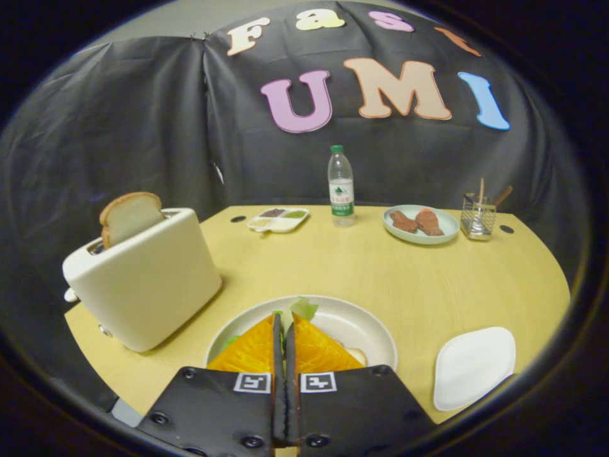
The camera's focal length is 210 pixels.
In the real scene, the small divided dish at pixel (x=278, y=219) and the cream toaster at pixel (x=145, y=279) are separated by 45.1 cm, point to point.
Looking at the spot at (x=140, y=239) and the spot at (x=252, y=386), the camera sits closer to the spot at (x=252, y=386).
In the real scene, the spot at (x=335, y=332) and the spot at (x=252, y=386) are separated by 20.3 cm, point to point.
